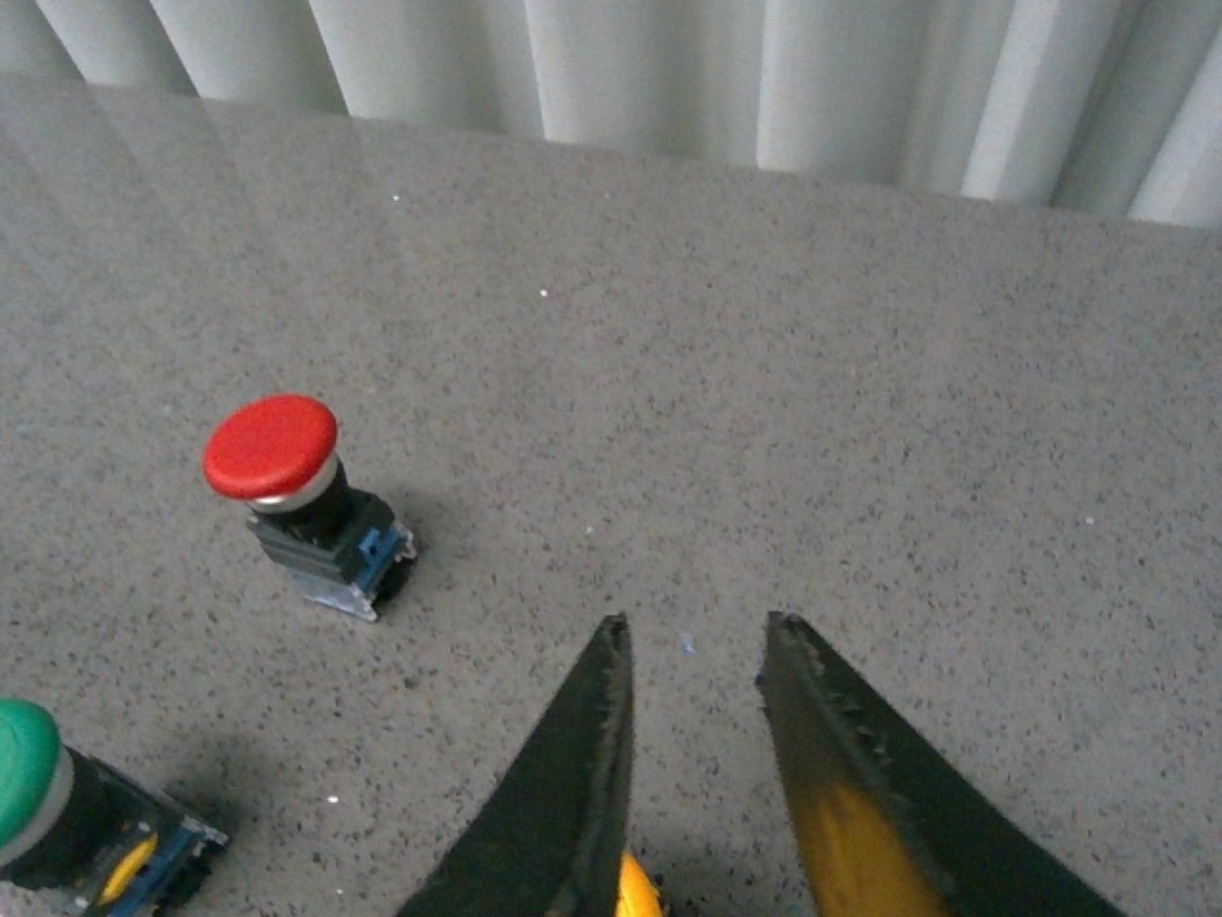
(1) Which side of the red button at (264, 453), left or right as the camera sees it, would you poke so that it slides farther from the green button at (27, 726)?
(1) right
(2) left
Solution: (2) left
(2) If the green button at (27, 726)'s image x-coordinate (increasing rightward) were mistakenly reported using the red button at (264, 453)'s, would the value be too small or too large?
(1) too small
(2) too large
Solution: (2) too large
